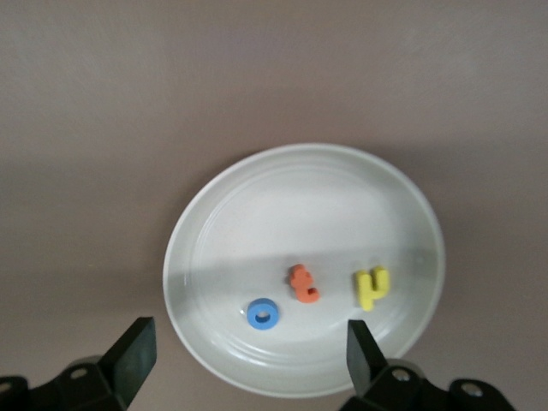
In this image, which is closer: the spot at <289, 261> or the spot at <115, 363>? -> the spot at <115, 363>
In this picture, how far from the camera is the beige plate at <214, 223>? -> approximately 236 mm
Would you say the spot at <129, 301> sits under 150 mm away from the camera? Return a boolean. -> false
